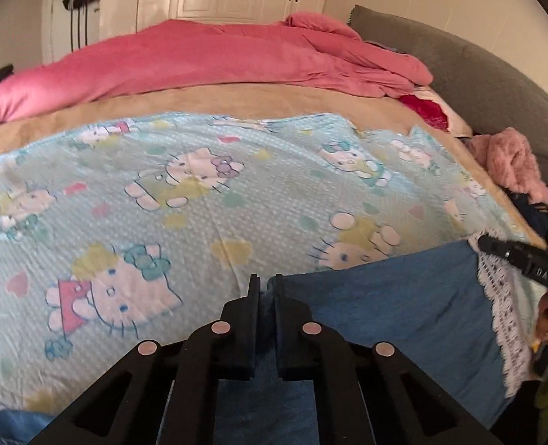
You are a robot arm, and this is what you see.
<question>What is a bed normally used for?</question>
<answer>Sleeping or resting</answer>
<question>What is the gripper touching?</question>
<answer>A dark blue cloth</answer>
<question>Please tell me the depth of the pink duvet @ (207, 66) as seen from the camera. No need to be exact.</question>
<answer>Around 46 centimeters.</answer>
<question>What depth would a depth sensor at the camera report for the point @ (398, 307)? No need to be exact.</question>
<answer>I'd say 14 centimeters.</answer>
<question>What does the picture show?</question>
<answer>A black gripper reaches over a bed with cartoon-print bedding and a dark blue cloth, while another black gripper is at the right.</answer>
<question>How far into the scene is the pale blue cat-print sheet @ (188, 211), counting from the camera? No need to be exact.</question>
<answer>It's about 21 centimeters away.</answer>
